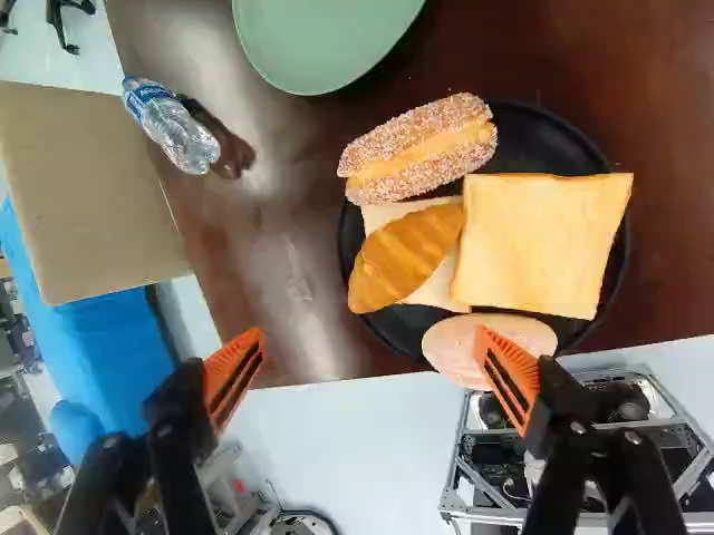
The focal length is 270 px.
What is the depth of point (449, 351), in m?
0.228
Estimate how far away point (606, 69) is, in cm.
18.8
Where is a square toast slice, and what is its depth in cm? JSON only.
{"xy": [542, 242], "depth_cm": 19.9}
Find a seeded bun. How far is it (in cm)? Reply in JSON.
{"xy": [420, 151], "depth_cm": 19.9}
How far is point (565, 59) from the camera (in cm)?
19.8
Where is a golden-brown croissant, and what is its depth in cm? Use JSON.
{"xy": [408, 255], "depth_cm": 22.3}
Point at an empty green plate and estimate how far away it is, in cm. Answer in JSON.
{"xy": [322, 44], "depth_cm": 27.5}
